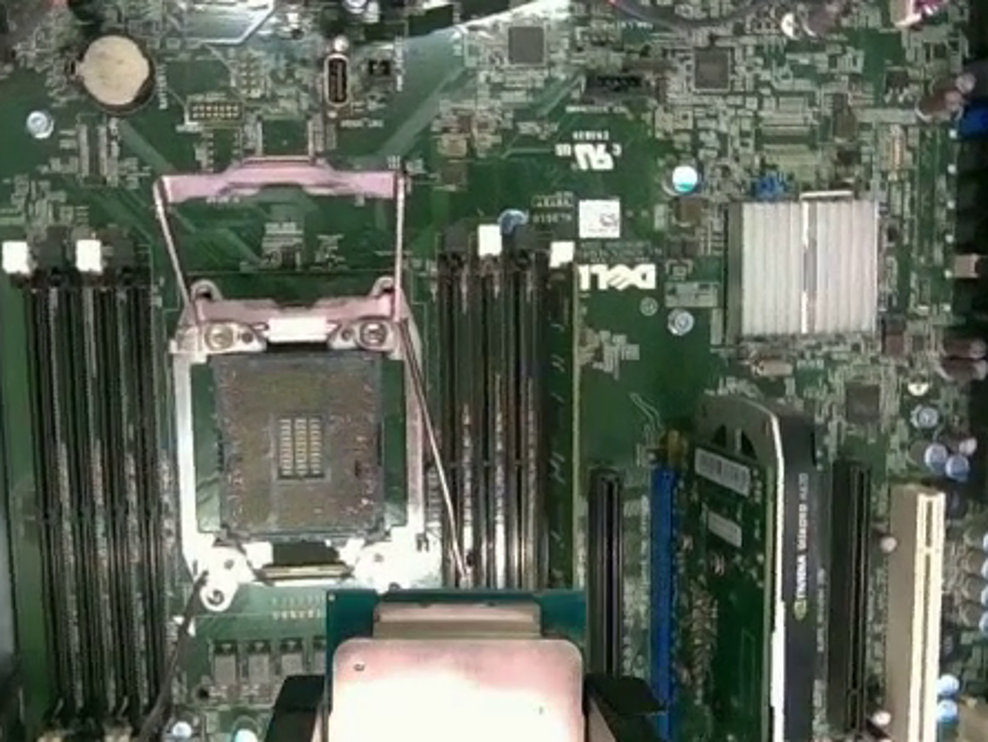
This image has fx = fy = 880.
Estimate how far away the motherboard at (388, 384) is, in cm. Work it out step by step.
Actual size ≈ 31.0 cm
Edge pixels: (0, 372), (966, 402)
Apparent size = √((966 - 0)² + (402 - 372)²) = 966 px
Depth = focal length · actual size / apparent size = 880 · 31.0 / 966 = 28.2 cm
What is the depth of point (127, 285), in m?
0.258
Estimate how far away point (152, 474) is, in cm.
27.2
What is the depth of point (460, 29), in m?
0.268
